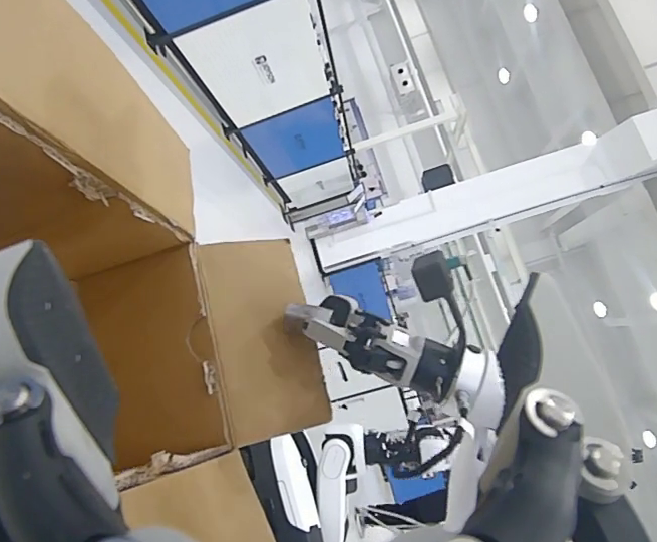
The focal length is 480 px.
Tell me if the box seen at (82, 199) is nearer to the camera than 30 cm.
no

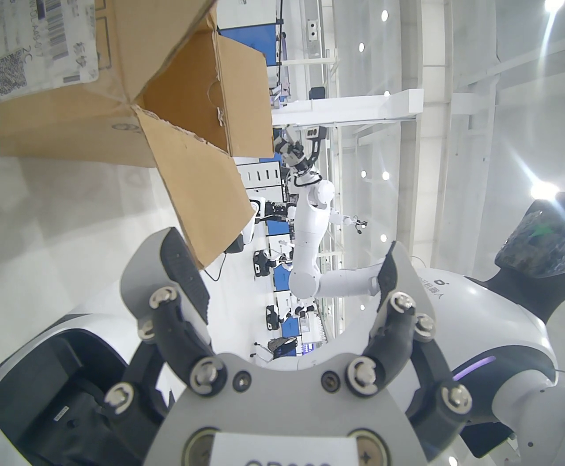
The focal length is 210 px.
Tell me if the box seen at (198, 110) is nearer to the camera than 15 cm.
no

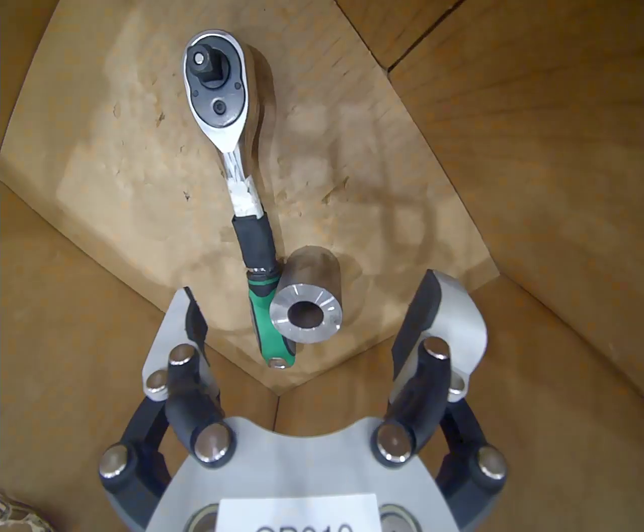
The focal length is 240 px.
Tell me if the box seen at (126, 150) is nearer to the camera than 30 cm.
yes

